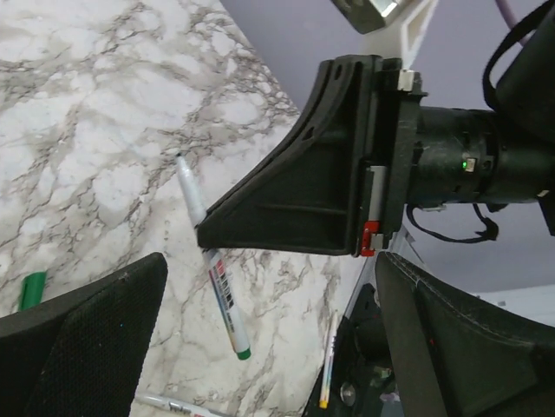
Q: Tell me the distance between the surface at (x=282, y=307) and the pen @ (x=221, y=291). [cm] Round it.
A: 29 cm
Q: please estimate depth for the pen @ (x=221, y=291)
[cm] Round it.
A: 21 cm
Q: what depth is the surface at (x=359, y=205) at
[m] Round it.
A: 0.19 m
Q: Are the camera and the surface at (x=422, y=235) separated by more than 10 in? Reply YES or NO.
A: YES
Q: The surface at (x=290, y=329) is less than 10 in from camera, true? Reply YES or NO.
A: NO
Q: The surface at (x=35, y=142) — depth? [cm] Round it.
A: 35 cm
